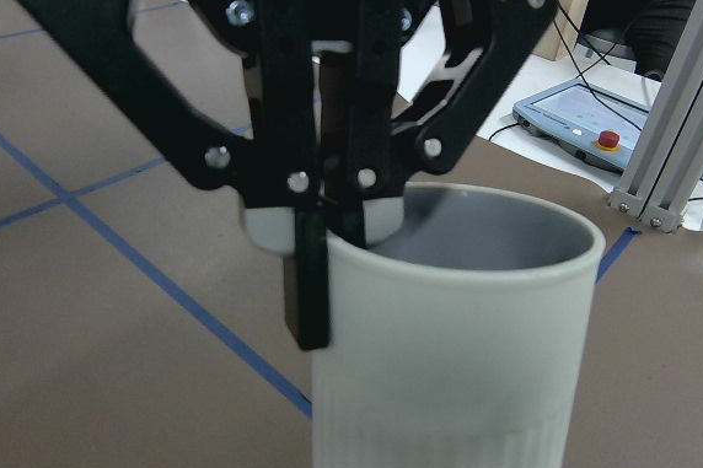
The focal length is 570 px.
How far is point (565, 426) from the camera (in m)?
0.18
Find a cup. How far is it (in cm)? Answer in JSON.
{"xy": [446, 375], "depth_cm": 14.8}
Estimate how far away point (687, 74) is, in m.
0.49
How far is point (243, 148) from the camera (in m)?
0.14
